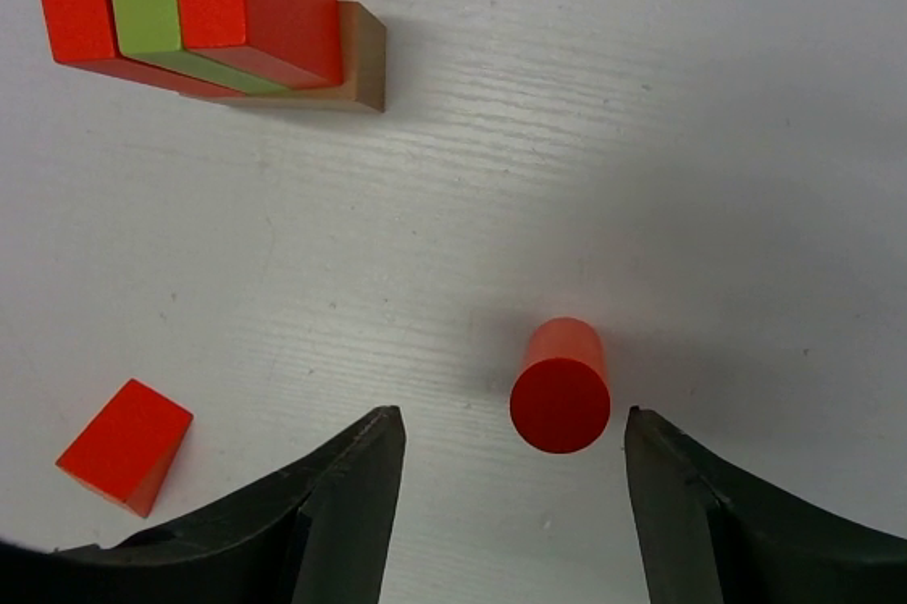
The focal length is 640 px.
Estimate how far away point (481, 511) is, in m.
0.213
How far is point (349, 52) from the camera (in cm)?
16.0
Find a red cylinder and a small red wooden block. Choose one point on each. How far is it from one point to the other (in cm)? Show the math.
Red cylinder: pixel (560, 393), depth ≈ 14.9 cm
Small red wooden block: pixel (123, 453), depth ≈ 20.4 cm
Offset across the image ≈ 13.9 cm
Depth offset = 20.4 - 14.9 = 5.5 cm
Distance = √(offset across the image² + depth offset²) = √(13.9² + 5.5²) = 14.9 cm
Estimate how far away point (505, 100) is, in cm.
18.2
